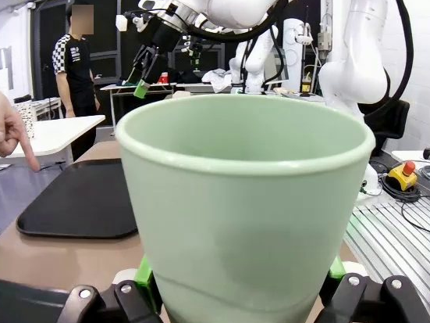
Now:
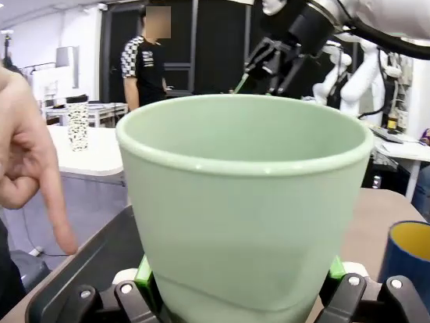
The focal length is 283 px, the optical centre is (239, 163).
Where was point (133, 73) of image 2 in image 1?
[63, 68]
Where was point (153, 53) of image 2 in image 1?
[79, 48]
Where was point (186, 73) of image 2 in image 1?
[113, 61]
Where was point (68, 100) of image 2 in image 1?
[15, 100]
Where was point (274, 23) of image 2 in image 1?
[143, 35]
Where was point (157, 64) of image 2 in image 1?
[83, 58]
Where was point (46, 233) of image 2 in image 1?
[5, 228]
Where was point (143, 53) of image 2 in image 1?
[71, 49]
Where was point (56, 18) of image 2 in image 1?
out of view
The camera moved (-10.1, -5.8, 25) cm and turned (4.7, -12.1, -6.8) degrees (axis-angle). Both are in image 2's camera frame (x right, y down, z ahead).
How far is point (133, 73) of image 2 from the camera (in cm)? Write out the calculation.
Same point in image 1: (63, 68)
Lens distortion: too large to triangulate
Estimated depth ≈ 170.5 cm
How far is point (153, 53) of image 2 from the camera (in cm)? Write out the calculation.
Same point in image 1: (79, 48)
Lens distortion: too large to triangulate
Estimated depth ≈ 180.2 cm
